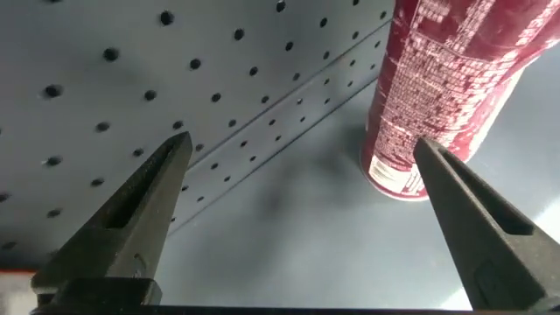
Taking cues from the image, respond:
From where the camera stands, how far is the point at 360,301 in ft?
0.601

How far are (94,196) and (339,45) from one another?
0.561 feet

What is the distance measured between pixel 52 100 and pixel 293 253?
15.9 centimetres

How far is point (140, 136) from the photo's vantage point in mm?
147

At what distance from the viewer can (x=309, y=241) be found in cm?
20.4

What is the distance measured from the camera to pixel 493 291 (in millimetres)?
77

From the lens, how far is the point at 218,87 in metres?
0.156

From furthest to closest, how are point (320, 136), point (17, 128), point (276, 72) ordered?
point (320, 136), point (276, 72), point (17, 128)

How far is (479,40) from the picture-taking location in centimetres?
10.6

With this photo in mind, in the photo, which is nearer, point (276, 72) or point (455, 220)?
point (455, 220)

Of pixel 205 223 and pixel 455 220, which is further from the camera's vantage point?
pixel 205 223

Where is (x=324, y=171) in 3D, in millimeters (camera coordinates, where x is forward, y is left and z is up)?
(225, -33, -8)

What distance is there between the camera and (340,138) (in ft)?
0.771

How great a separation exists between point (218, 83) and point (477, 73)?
119 mm

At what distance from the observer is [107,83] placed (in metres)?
0.118

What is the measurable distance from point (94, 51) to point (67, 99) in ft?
0.074

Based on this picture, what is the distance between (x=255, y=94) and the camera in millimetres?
177

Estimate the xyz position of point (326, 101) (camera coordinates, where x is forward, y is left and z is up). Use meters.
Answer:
(0.230, -0.036, 0.048)

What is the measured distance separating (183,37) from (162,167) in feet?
0.200

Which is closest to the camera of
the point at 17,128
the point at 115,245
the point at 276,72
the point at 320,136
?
the point at 115,245

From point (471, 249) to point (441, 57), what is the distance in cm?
7.7

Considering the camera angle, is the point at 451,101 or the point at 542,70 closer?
the point at 451,101

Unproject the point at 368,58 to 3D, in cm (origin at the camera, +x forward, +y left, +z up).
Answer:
(21.8, -6.5, 7.8)
